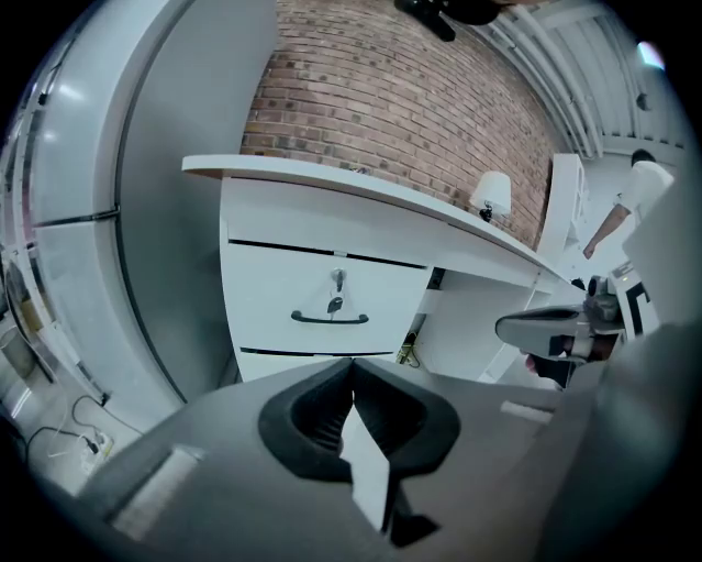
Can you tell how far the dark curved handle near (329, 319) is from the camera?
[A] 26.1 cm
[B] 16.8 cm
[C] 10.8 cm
[A]
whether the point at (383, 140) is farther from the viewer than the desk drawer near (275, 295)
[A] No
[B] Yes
[B]
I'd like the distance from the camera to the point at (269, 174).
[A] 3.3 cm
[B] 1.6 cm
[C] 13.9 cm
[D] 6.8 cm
[C]
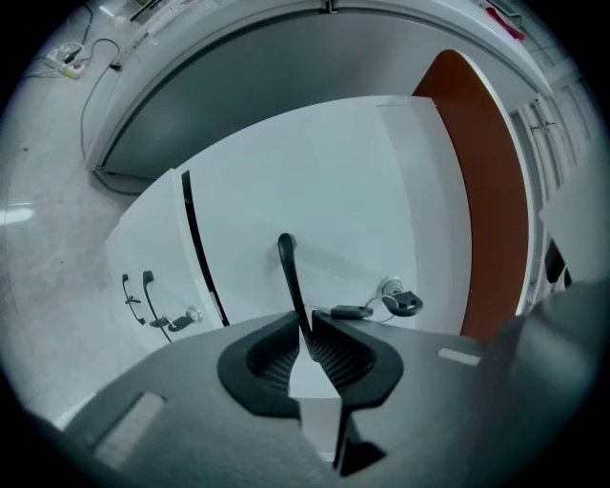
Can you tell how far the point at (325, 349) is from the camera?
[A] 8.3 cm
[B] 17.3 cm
[A]
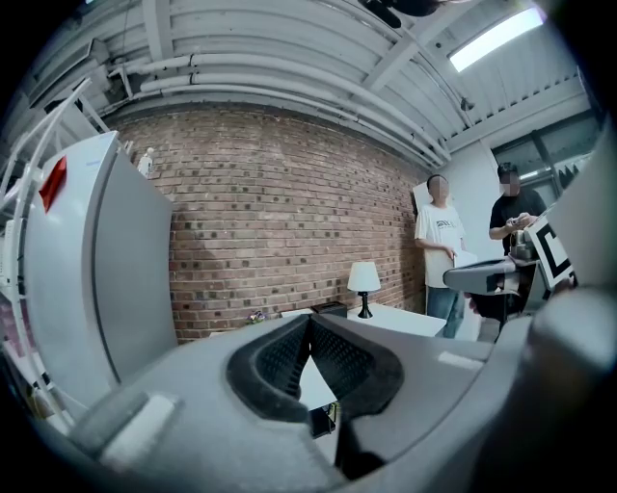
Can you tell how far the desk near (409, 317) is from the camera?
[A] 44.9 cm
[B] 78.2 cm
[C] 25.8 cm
[B]
